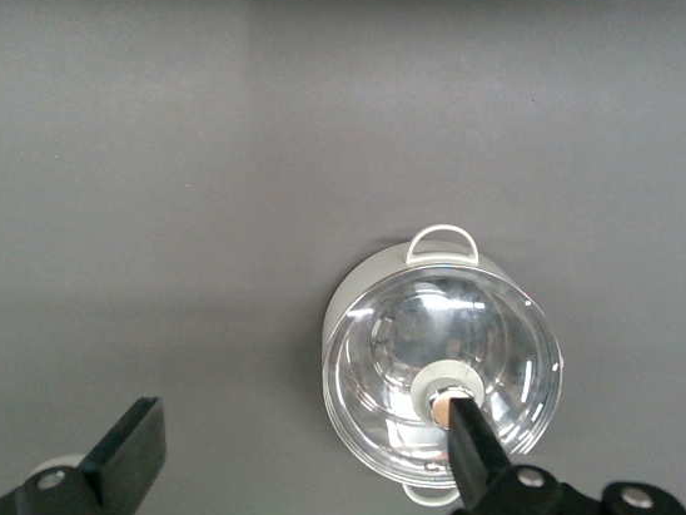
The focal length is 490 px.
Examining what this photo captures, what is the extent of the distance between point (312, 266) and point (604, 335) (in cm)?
38.2

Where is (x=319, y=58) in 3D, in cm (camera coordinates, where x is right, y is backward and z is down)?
(-2.7, -55.4, -23.1)

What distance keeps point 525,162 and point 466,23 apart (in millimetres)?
175

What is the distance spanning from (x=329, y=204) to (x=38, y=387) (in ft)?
1.495

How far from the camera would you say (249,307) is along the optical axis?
61.2 cm

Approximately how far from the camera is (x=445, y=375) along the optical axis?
1.484 ft

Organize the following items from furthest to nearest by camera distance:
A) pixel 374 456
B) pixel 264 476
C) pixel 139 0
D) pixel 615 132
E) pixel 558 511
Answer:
pixel 264 476 > pixel 615 132 > pixel 139 0 > pixel 374 456 > pixel 558 511

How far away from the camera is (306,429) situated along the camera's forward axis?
0.647 metres

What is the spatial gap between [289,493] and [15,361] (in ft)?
1.326

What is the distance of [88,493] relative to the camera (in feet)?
0.349

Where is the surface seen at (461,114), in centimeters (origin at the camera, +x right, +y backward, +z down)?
(13.9, -56.9, -16.8)

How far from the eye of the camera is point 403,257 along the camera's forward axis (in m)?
0.510

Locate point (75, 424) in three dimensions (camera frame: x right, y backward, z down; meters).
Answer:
(-0.358, -0.641, 0.223)

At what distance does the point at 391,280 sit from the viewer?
1.556 feet

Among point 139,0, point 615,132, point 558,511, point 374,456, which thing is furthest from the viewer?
point 615,132

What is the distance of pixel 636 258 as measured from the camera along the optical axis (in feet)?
1.988

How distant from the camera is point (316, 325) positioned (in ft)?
2.029

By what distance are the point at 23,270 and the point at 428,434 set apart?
1.737 ft

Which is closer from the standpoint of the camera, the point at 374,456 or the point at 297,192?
the point at 374,456

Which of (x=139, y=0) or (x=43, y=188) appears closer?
(x=139, y=0)

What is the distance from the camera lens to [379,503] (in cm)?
67.1

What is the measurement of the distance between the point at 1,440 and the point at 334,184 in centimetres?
56.5

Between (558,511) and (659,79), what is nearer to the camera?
(558,511)
